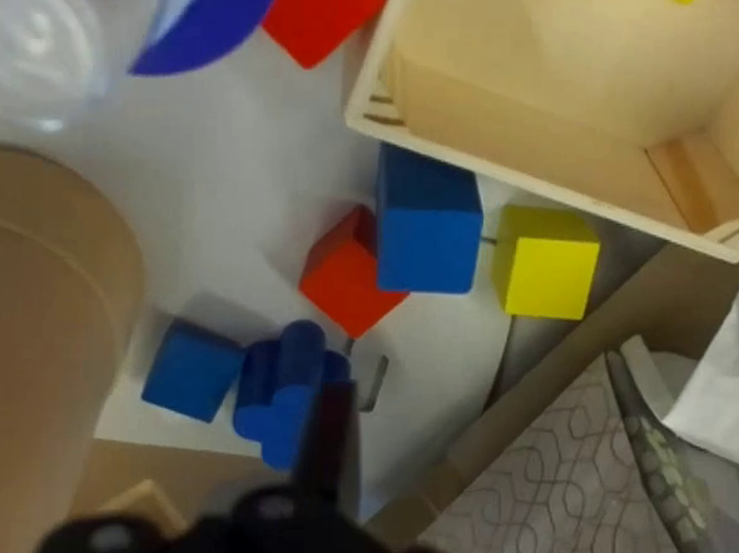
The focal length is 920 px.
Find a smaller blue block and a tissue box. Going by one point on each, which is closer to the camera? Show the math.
Smaller blue block: pixel (192, 372), depth ≈ 35.4 cm
Tissue box: pixel (549, 497), depth ≈ 30.4 cm
Compare the depths: 30.4 < 35.4
Answer: tissue box
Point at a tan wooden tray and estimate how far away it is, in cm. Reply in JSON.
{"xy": [525, 129], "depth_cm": 29.2}
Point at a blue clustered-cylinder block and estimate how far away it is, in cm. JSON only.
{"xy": [291, 389], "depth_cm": 33.3}
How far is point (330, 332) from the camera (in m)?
0.36
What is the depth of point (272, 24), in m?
0.23
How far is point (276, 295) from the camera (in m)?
0.35
